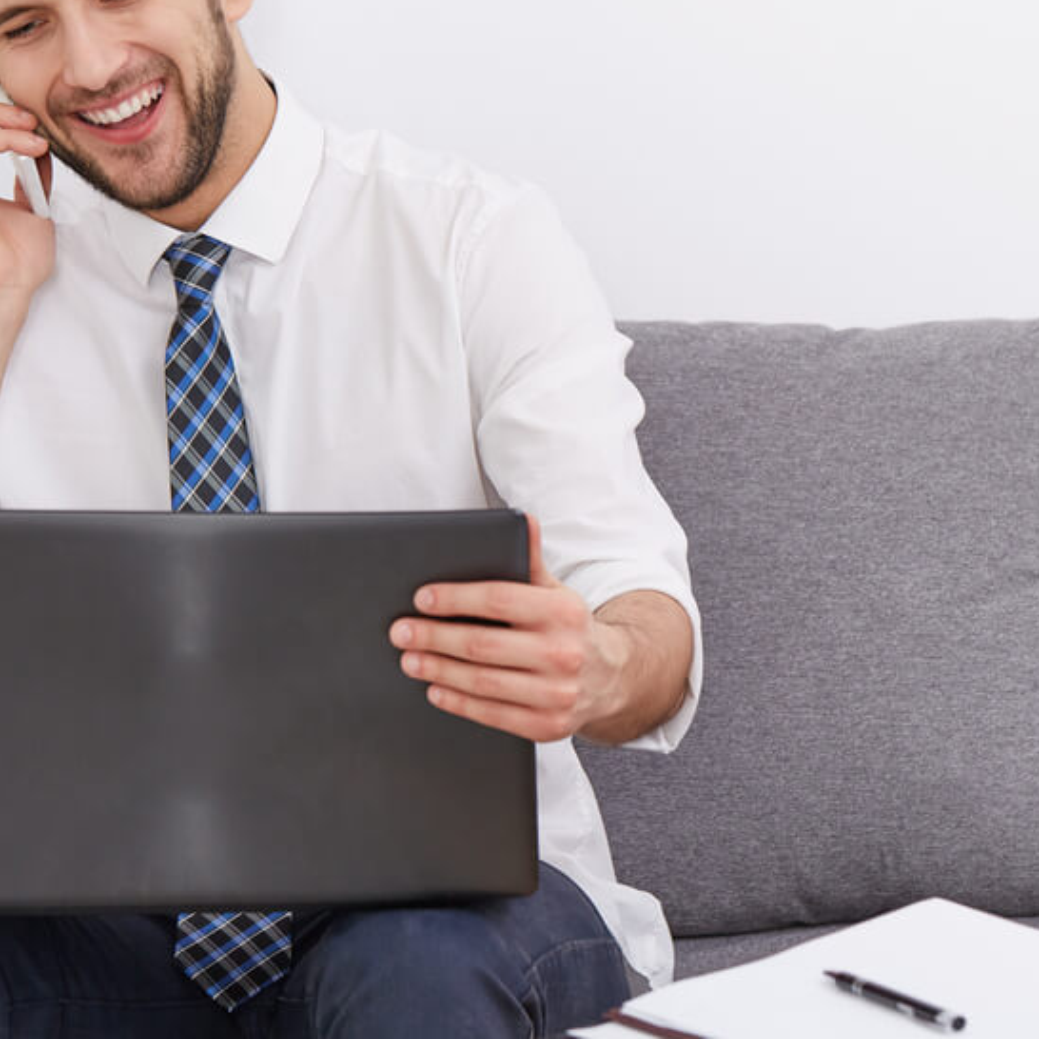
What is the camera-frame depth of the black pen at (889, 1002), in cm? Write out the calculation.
Opposite edges: (822, 972), (966, 1027)
True size across the view ≈ 10.1 cm
Size in the image = sqrt((966 - 822)^2 + (1027 - 972)^2) = 154 px
Focal length ≈ 4600 px
Depth = focal length * true size / size in the image = 4600 * 10.1 / 154 = 301.7 cm
